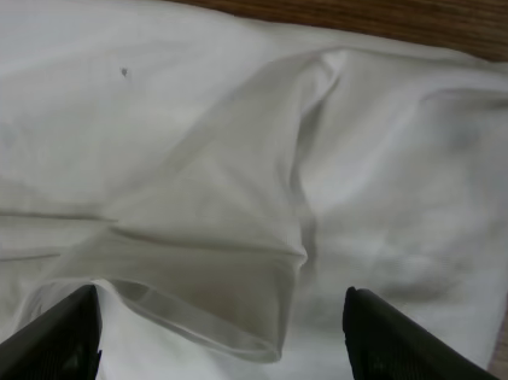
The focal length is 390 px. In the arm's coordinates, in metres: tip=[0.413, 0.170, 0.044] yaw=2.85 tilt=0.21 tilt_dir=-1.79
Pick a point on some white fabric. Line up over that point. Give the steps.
White fabric: pixel (227, 164)
Going straight down, the gripper lands at: (232, 235)
Gap right in the picture ≈ -0.002 m
Gap up in the picture ≈ 0.025 m
Picture right, in the arm's axes = (cos(yaw), sin(yaw)) = (cos(2.85), sin(2.85)) = (-0.958, 0.287)
Picture up, in the arm's axes = (-sin(yaw), cos(yaw)) = (-0.287, -0.958)
Move = gap right * picture right + gap up * picture up = -0.002 * (-0.958, 0.287) + 0.025 * (-0.287, -0.958) = (-0.005, -0.025) m
New position = tip + move = (0.413, 0.170) + (-0.005, -0.025) = (0.408, 0.145) m
Distance to move = sqrt((-0.005)^2 + (-0.025)^2) = 0.025 m
Lined up before moving (within 0.02 m)? 0.025 >= 0.02, so no
